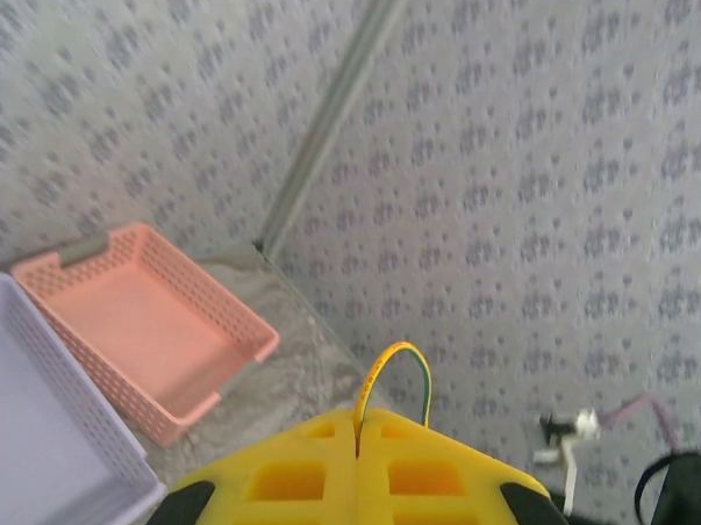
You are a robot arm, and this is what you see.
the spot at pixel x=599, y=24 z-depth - 55.6 centimeters
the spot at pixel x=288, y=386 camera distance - 72.5 centimeters
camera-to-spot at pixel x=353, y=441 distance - 7.5 centimeters
